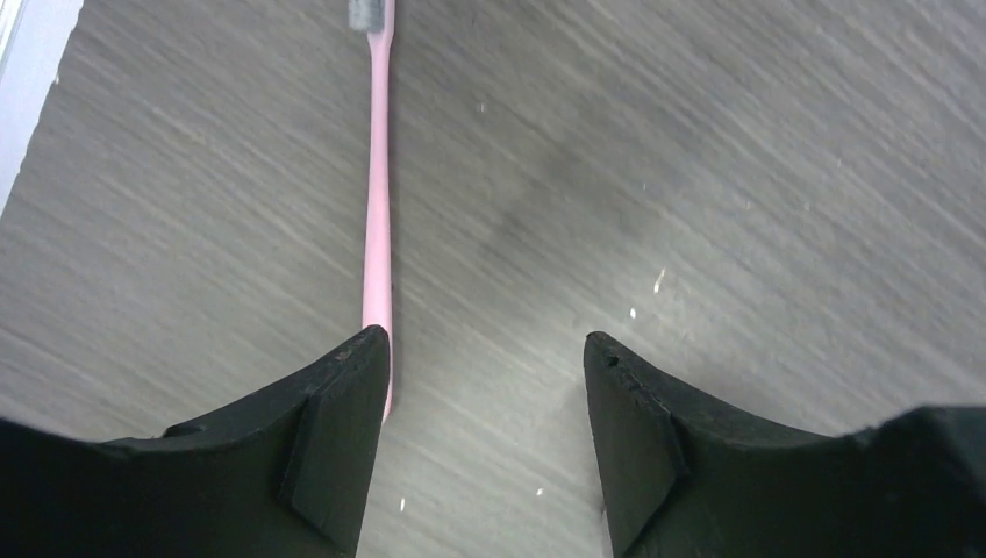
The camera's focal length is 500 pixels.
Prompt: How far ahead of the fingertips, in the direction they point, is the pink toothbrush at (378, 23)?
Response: 4.3 in.

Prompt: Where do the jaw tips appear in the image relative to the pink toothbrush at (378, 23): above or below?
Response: Below.

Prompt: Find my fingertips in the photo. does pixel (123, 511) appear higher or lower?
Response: Lower.

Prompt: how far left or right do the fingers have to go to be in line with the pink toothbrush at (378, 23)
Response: Left by 1.6 in.

